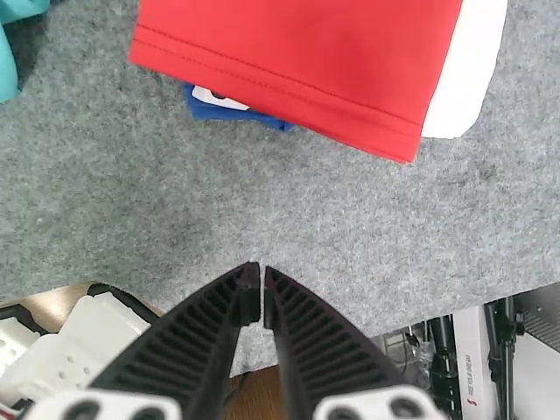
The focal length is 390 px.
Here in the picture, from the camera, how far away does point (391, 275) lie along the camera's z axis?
0.915ft

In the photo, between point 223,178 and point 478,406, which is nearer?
point 223,178

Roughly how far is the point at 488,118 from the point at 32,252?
0.29 metres

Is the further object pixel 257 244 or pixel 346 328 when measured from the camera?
pixel 257 244

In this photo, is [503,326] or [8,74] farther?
[503,326]

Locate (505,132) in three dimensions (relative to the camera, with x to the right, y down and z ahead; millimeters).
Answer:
(146, -53, 268)

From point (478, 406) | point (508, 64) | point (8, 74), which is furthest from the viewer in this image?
point (478, 406)

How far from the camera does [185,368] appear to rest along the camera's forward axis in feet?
0.28

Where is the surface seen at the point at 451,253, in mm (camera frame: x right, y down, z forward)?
(117, 31, 284)

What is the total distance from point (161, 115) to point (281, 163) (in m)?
0.07

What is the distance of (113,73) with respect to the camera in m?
0.21

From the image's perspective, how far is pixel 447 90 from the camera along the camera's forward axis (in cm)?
19.4

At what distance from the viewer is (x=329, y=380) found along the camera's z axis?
84 millimetres

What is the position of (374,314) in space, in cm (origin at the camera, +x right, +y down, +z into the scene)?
(6.2, 7.5, 28.4)

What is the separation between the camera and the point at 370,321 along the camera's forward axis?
0.28 meters

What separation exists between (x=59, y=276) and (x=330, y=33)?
0.20 metres

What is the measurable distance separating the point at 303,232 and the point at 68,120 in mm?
149

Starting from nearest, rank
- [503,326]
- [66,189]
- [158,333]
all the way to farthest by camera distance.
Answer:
[158,333]
[66,189]
[503,326]

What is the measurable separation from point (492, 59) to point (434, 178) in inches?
3.51

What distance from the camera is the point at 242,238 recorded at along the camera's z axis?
0.25m

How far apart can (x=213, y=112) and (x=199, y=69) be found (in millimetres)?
34

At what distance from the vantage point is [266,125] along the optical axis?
0.23 metres

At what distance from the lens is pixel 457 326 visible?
1134mm
